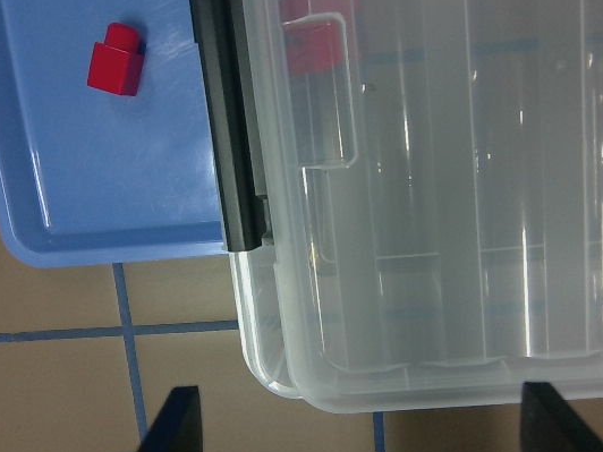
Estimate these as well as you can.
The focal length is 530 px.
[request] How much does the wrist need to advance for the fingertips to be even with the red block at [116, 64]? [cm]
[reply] Roughly 29.3 centimeters
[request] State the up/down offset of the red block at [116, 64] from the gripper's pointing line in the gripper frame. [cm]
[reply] 14.4 centimeters up
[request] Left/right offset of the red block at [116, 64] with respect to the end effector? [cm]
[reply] 18.1 centimeters to the left
